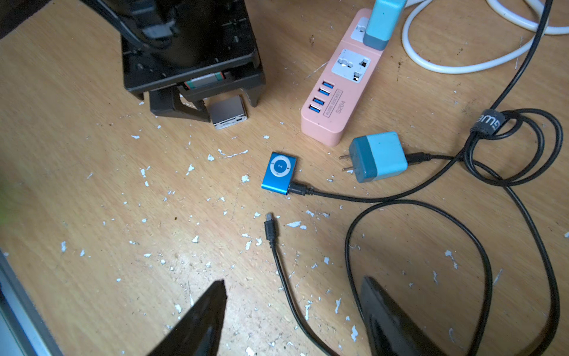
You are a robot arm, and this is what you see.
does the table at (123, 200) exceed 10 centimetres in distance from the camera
yep
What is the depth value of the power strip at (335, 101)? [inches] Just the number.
8.3
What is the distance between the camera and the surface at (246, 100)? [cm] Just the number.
25.5
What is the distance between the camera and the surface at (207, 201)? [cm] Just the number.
22.3
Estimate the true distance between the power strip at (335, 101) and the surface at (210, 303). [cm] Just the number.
19.5
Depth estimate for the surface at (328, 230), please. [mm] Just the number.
205
